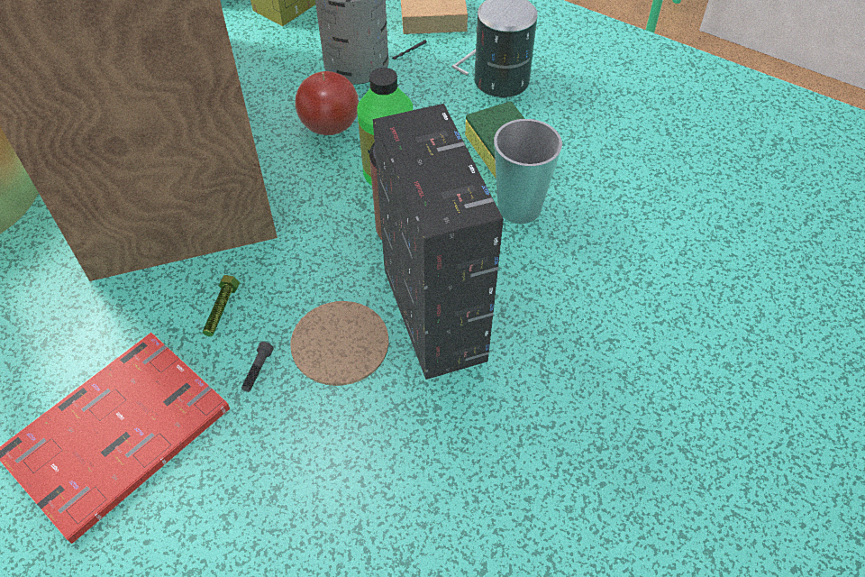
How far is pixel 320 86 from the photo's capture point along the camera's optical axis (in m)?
0.952

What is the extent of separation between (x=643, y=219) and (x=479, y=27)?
312 mm

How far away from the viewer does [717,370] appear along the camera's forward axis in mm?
801

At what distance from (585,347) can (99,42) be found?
53.1 centimetres

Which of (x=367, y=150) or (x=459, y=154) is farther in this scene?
(x=367, y=150)

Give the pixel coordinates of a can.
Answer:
(505,47)

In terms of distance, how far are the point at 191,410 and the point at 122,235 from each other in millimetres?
207

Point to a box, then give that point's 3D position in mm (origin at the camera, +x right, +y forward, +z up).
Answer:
[437, 238], at (4, 623, 39)

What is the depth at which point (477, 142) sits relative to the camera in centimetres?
97.3

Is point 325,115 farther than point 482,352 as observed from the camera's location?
Yes

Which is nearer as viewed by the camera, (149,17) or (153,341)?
(149,17)

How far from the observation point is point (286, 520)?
0.709 m

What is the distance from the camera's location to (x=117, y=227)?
81.9 centimetres

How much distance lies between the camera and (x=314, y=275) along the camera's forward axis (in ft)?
2.863

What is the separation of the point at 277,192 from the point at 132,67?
284 millimetres

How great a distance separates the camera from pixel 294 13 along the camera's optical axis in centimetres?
114.3

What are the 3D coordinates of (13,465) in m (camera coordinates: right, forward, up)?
(-0.383, 0.727, -0.162)

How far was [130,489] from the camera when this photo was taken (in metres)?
0.720

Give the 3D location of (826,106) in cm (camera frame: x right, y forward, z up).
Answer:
(51.4, 103.8, 23.7)
